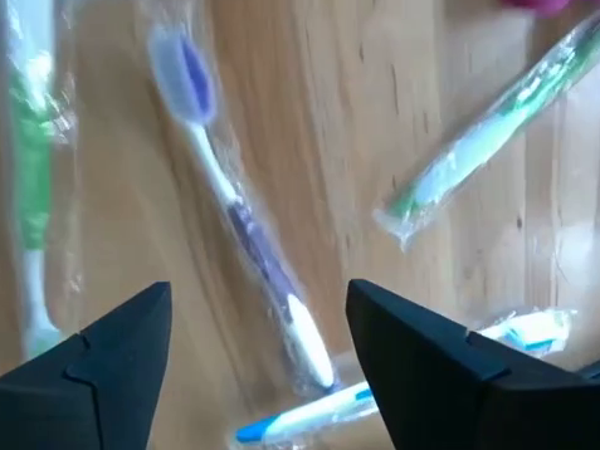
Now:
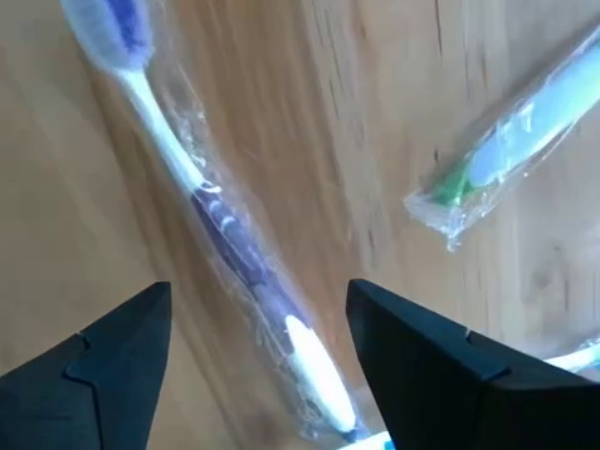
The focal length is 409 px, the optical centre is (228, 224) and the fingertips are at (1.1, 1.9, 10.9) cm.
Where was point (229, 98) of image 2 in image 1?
[257, 141]
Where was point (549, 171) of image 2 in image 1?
[469, 196]
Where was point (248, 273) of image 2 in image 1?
[264, 263]
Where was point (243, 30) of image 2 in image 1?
[268, 97]
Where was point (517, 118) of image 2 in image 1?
[446, 159]
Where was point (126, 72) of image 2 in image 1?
[195, 124]
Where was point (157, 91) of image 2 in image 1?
[211, 137]
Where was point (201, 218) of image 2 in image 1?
[233, 223]
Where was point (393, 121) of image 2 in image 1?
[364, 158]
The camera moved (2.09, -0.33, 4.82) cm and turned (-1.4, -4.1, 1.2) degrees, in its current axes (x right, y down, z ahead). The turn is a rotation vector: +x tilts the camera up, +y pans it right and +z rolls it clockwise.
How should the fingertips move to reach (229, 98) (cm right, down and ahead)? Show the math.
Same point in image 1: (257, 141)
Lens distortion: small
Corrected for the turn = (257, 141) rotated by (1.4, 4.1, -1.2) degrees = (285, 129)
Parallax in x = 285 − 229 = 56 px
Pixels from centre = 285 − 228 = 57 px
Depth = (focal length × move right − pixels from centre × move ahead) ÷ parallax = (409 × 2.09 − 57 × 4.82) ÷ 56 = (854.81 − 274.74) ÷ 56 = 580.07 ÷ 56 = 10.4 cm
Right of the camera = (x − centre x) × depth ÷ focal length = (229 − 228) × 10.4 ÷ 409 = 0.0 cm
Down from the camera = (y − centre y) × depth ÷ focal length = (98 − 224) × 10.4 ÷ 409 = -3.2 cm
Offset = (right, down, depth) − fingertips = (0.0, -3.2, 10.4) − (1.1, 1.9, 10.9) = (-1.1, -5.1, -0.5) cm
If I closed now, would that point be between the fingertips? no
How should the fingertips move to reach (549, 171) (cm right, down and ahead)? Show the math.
Same point in image 1: (469, 196)
Lens distortion: small
Corrected for the turn = (469, 196) rotated by (1.4, 4.1, -1.2) degrees = (510, 179)
Parallax in x = 510 − 549 = -39 px
Pixels from centre = 510 − 228 = 282 px
Depth = (focal length × move right − pixels from centre × move ahead) ÷ parallax = (409 × 2.09 − 282 × 4.82) ÷ (-39) = (854.81 − 1359.24) ÷ (-39) = -504.43 ÷ (-39) = 12.9 cm
Right of the camera = (x − centre x) × depth ÷ focal length = (549 − 228) × 12.9 ÷ 409 = 10.1 cm
Down from the camera = (y − centre y) × depth ÷ focal length = (171 − 224) × 12.9 ÷ 409 = -1.7 cm
Offset = (right, down, depth) − fingertips = (10.1, -1.7, 12.9) − (1.1, 1.9, 10.9) = (9.0, -3.6, 2.0) cm
If I closed now, would that point be between the fingertips? no
